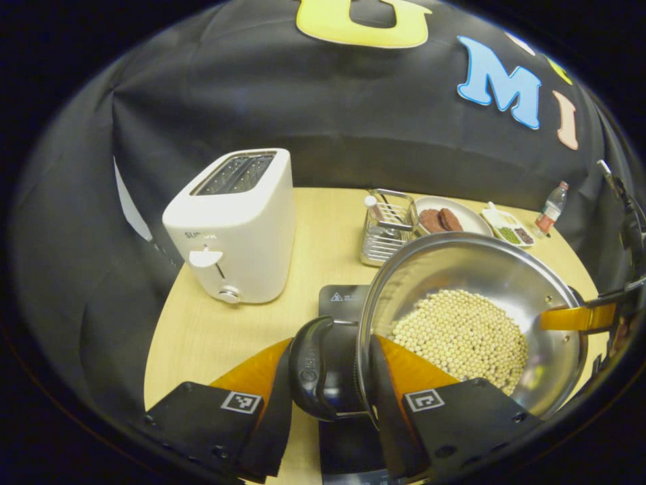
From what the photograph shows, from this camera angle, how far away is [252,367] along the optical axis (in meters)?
0.098

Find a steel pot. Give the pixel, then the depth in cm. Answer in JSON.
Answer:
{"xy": [471, 323], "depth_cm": 18.3}

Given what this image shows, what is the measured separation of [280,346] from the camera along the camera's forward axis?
0.423 feet

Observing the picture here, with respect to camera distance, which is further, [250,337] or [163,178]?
[163,178]

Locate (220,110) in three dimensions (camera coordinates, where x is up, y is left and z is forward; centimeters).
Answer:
(39.0, 27.0, 41.1)

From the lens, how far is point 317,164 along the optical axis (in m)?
0.552

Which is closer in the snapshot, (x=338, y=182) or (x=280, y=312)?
(x=280, y=312)

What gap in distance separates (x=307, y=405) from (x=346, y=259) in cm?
34.9

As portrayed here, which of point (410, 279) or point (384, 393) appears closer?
point (384, 393)

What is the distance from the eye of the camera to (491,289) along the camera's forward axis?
0.209 meters

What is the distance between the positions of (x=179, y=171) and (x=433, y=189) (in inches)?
31.67

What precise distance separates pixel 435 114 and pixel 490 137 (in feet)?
0.698

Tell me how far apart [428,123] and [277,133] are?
403 millimetres

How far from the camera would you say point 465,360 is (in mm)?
152

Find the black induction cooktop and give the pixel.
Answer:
[339,304]

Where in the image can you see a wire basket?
(387, 229)

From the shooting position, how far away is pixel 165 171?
1.708 feet

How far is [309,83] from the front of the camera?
0.384 metres

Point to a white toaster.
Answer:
(236, 229)

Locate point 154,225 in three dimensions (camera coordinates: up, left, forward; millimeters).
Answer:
(82, 714, 703)

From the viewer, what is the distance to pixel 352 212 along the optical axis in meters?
0.523
